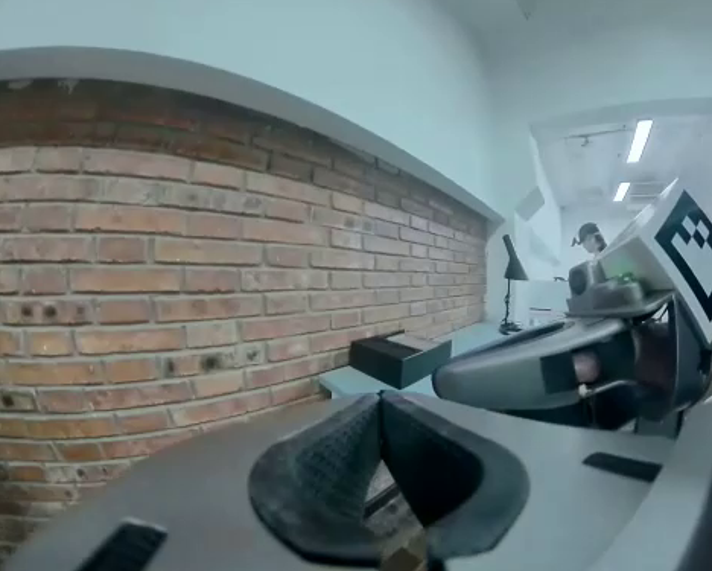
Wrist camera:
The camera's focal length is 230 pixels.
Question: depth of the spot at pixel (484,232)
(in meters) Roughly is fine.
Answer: Depth: 1.4 m.

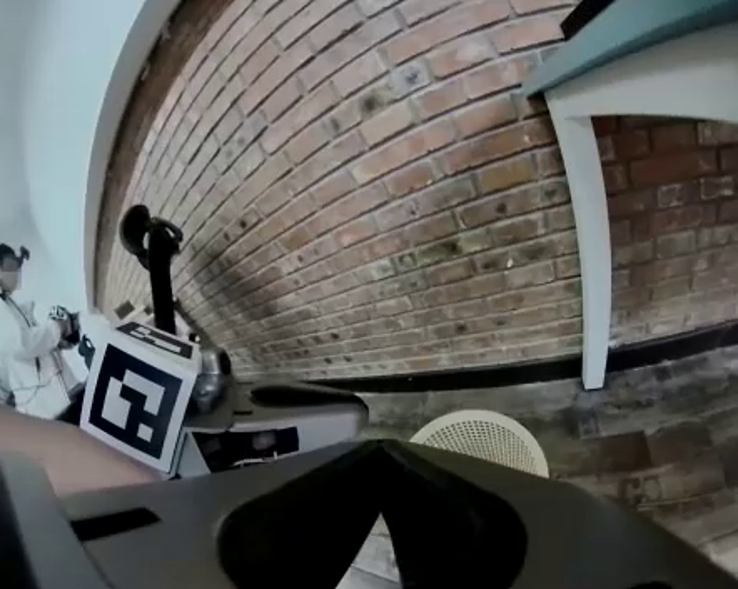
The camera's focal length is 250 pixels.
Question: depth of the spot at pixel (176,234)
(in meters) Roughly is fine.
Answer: Depth: 0.7 m.

